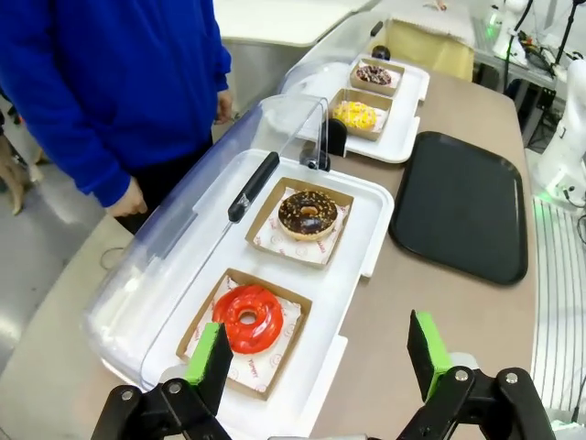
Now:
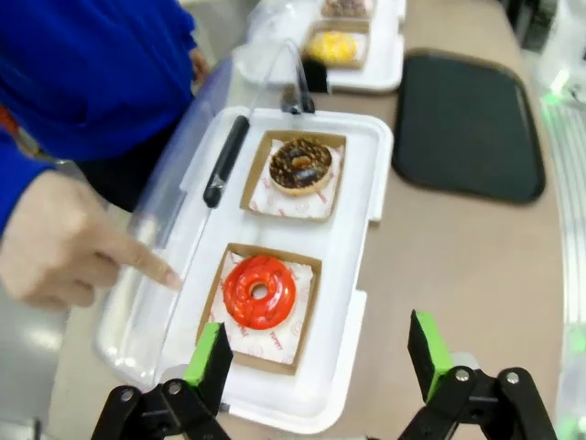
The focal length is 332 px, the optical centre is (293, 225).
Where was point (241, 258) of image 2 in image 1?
[236, 285]
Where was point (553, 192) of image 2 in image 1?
[533, 280]
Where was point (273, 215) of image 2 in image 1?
[274, 253]
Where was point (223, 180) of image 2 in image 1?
[249, 200]
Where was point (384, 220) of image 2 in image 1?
[374, 278]
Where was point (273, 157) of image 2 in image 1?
[284, 201]
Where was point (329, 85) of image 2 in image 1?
[345, 150]
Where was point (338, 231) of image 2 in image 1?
[330, 279]
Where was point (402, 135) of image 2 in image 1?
[403, 205]
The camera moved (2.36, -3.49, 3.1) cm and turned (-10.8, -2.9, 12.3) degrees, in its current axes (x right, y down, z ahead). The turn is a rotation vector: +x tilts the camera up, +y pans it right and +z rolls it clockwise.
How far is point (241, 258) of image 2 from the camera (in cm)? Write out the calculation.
Match in image 1: (236, 285)
Lens distortion: small
With the camera's turn undone = (236, 285) rotated by (10.8, 2.9, -12.3) degrees = (261, 231)
Disparity in y = 231 − 258 = -27 px
Pixels from centre = 231 − 225 = 6 px
Depth = (focal length × move down − pixels from centre × move ahead) / disparity = (332 × (-3.49) − 6 × 3.1) / (-27) = (-1158.68 − 18.6) / (-27) = -1177.28 / (-27) = 43.6 cm
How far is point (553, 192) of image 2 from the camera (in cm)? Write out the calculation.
Match in image 1: (533, 280)
Lens distortion: too large to triangulate
Estimated depth ≈ 41.8 cm
